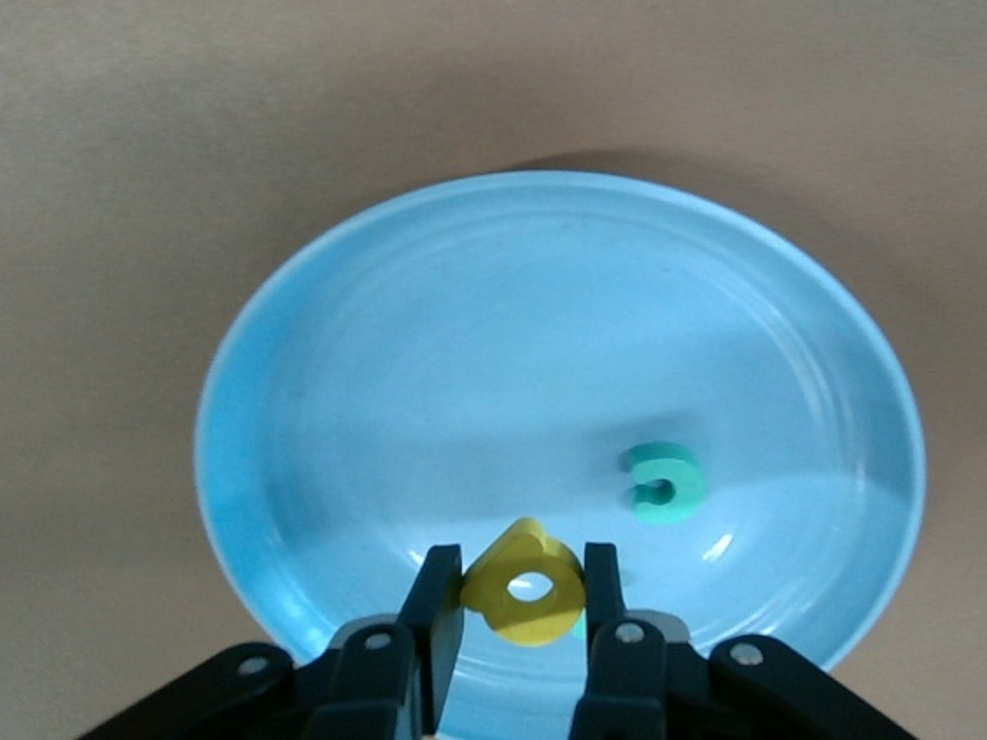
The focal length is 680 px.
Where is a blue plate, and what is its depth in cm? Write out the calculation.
Location: (448, 373)
Edge pixels: (200, 413), (918, 422)
Apparent span = √((918 - 200)² + (422 - 413)²) = 718 px
Actual span ≈ 18.4 cm
Depth = focal length × actual span / apparent span = 680 × 18.4 / 718 = 17.4 cm
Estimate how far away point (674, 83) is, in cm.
16.2
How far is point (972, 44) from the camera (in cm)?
15.6
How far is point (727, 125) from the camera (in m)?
0.166
